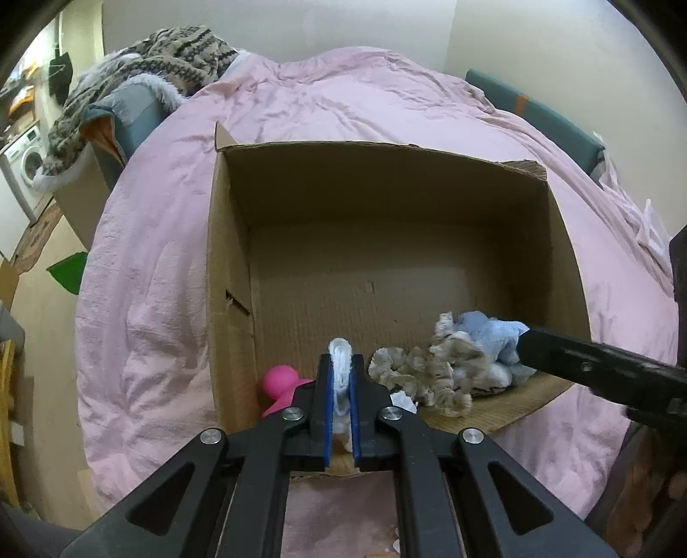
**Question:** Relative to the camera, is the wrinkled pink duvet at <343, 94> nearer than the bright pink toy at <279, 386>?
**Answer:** No.

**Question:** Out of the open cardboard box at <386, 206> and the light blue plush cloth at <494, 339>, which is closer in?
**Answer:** The light blue plush cloth.

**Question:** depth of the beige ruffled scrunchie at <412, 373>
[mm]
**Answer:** 183 mm.

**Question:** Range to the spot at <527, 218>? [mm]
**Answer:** 215 mm.

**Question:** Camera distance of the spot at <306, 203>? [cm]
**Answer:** 20.2 cm.

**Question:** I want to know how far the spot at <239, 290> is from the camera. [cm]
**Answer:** 17.0 cm.

